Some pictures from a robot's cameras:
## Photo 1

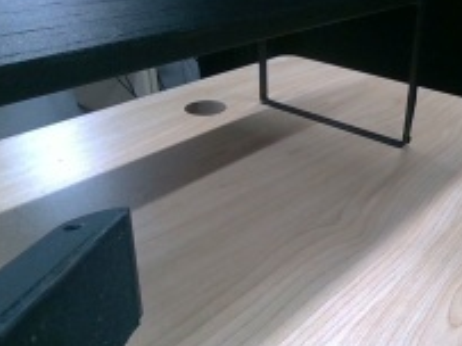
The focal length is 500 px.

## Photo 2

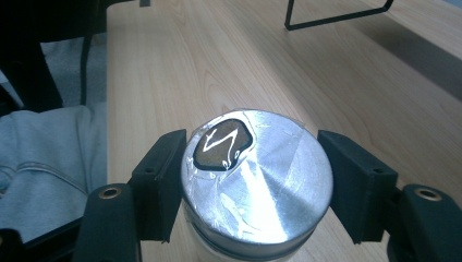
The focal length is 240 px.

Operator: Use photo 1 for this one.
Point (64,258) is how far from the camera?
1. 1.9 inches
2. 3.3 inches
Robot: 2. 3.3 inches
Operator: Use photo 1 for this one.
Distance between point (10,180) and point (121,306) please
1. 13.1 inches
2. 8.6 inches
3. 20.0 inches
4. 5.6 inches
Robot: 3. 20.0 inches
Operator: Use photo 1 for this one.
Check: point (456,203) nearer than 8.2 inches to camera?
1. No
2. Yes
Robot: 1. No
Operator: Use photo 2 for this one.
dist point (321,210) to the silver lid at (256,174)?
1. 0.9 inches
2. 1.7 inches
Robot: 1. 0.9 inches
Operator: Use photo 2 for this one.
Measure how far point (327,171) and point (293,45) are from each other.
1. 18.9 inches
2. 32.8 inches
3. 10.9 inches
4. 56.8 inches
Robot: 1. 18.9 inches
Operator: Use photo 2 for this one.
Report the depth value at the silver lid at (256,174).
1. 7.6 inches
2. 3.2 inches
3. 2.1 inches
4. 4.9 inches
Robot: 2. 3.2 inches
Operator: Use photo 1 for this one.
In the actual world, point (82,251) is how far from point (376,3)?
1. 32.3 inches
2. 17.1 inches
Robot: 2. 17.1 inches
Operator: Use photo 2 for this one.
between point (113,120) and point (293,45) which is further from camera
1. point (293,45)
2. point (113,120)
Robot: 1. point (293,45)
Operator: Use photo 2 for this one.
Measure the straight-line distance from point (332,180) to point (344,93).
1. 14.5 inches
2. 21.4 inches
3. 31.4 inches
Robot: 1. 14.5 inches
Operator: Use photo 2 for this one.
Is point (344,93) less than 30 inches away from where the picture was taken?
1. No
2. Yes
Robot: 2. Yes
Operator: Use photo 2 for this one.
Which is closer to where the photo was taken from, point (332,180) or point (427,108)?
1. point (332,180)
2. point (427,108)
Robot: 1. point (332,180)
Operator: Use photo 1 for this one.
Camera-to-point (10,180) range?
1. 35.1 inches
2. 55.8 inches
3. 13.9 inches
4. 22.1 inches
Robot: 4. 22.1 inches
